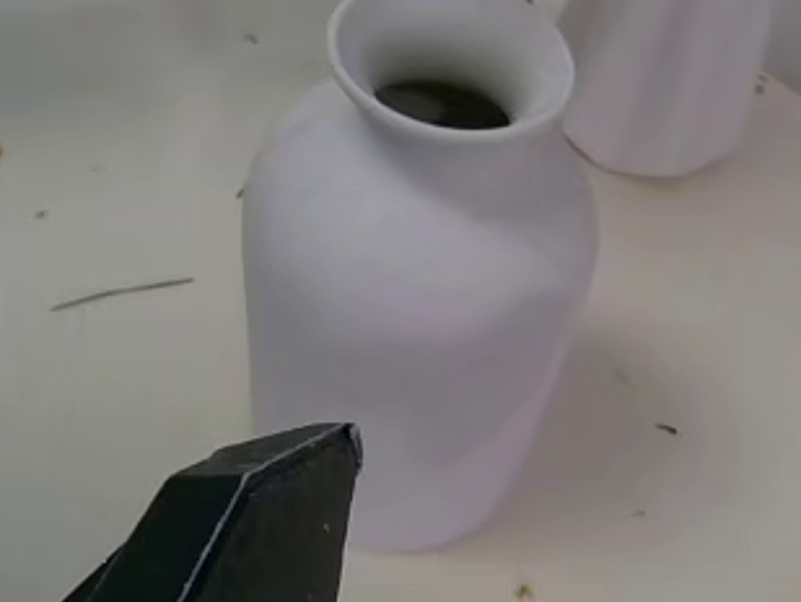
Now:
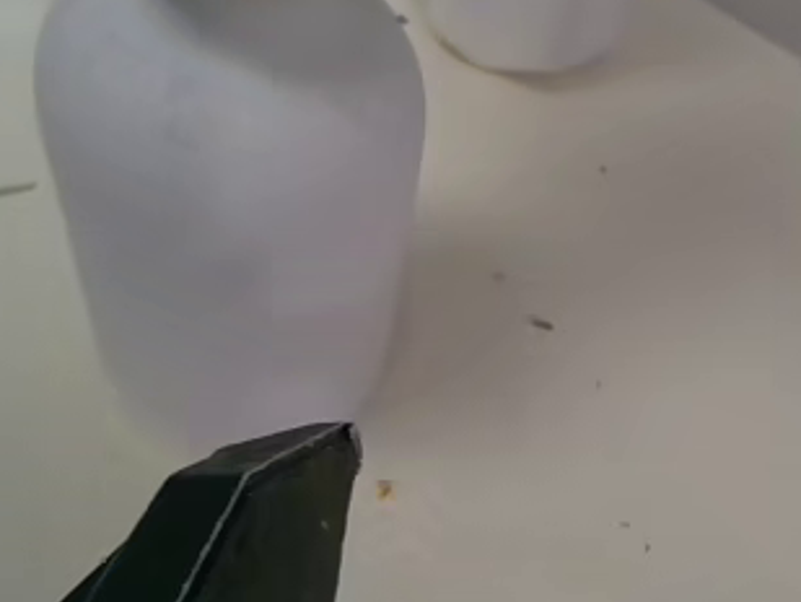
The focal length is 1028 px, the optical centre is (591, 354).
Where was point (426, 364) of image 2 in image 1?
[558, 466]
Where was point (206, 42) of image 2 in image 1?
[409, 184]
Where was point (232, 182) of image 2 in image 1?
[420, 311]
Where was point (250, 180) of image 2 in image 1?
[436, 309]
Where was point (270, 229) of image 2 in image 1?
[449, 353]
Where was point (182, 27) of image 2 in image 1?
[389, 170]
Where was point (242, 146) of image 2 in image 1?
[433, 278]
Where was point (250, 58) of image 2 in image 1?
[447, 198]
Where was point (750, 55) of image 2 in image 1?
out of view
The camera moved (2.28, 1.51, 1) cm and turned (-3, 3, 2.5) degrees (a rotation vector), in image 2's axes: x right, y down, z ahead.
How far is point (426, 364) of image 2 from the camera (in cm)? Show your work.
Same point in image 1: (558, 466)
Lens distortion: small
Corrected for the turn = (558, 466) rotated by (3, -3, -2.5) degrees = (508, 415)
Shift in x = 508 - 426 = 82 px
Pixels from centre = 508 - 591 = -83 px
Depth = (focal length × move right - pixels from centre × move ahead) / shift = (1028 × 2.28 - (-83) × 1) / 82 = (2343.84 - (-83)) / 82 = 2426.84 / 82 = 29.6 cm
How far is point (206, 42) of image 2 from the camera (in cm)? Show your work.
Same point in image 1: (409, 184)
Lens distortion: small
Corrected for the turn = (409, 184) rotated by (3, -3, -2.5) degrees = (342, 135)
Shift in x = 342 - 206 = 136 px
Pixels from centre = 342 - 591 = -249 px
Depth = (focal length × move right - pixels from centre × move ahead) / shift = (1028 × 2.28 - (-249) × 1) / 136 = (2343.84 - (-249)) / 136 = 2592.84 / 136 = 19.1 cm
